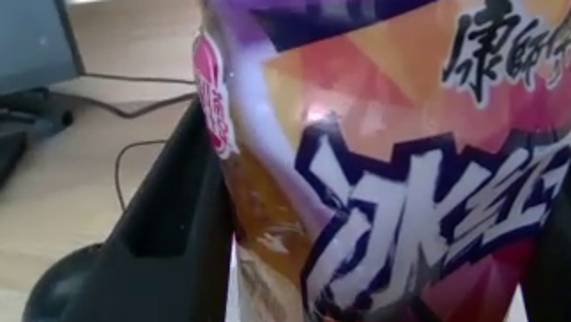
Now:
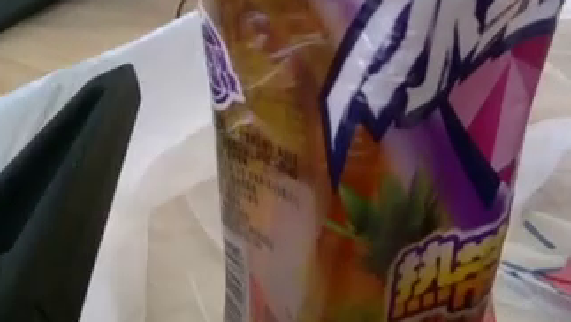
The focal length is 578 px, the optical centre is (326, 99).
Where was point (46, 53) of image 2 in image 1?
[20, 233]
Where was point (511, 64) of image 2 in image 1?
moved
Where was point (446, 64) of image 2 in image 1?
moved
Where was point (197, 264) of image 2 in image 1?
out of view
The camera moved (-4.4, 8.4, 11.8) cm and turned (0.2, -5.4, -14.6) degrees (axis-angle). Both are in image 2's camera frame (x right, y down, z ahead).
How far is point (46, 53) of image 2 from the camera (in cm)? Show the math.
In image 1: (20, 233)
Lens distortion: small
Without the rotation = (20, 233) rotated by (-0.2, 5.4, 14.6) degrees = (63, 158)
Parallax in y = 158 − 53 = 105 px
Pixels from centre = 158 − 99 = 59 px
Depth = (focal length × move down − pixels from centre × move ahead) ÷ parallax = (578 × 8.4 − 59 × 11.8) ÷ 105 = (4855.2 − 696.2) ÷ 105 = 4159 ÷ 105 = 39.6 cm
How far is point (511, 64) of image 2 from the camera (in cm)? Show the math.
In image 1: it moved, so can't triangulate
Depth ≈ 7.6 cm
